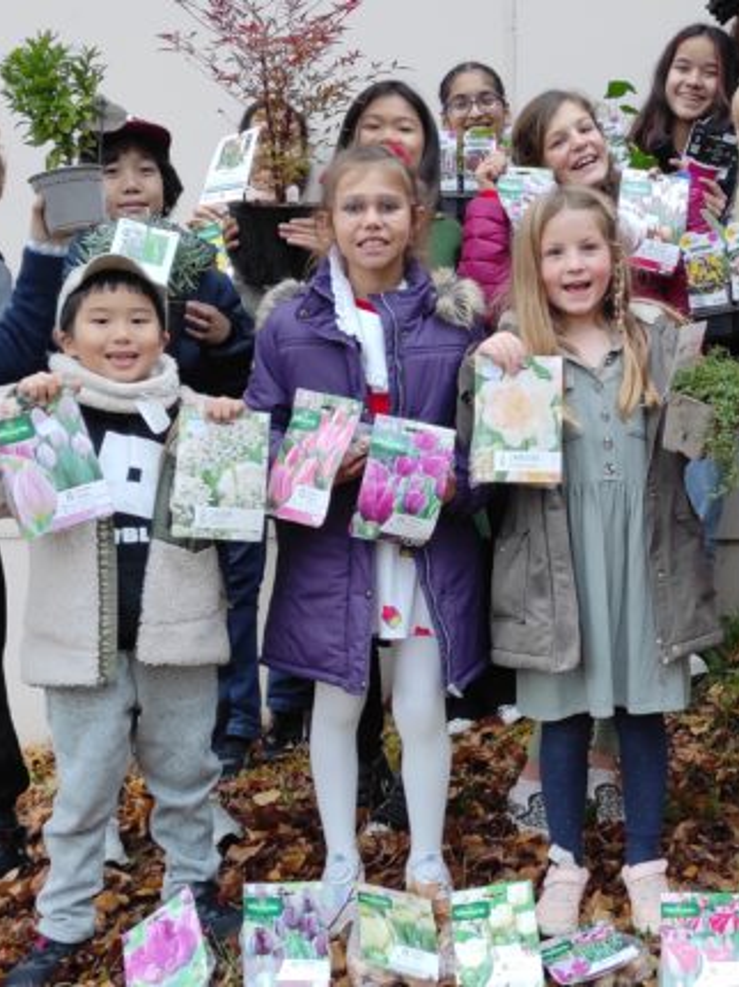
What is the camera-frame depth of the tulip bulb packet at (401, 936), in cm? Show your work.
Edge pixels: (364, 885), (364, 983)
Physical size across the line of sight ~ 21.6 cm
Size in pixels = 983 - 885 = 98 px
Focal length ~ 1370 px
Depth = focal length * physical size / size in pixels = 1370 * 21.6 / 98 = 302.0 cm
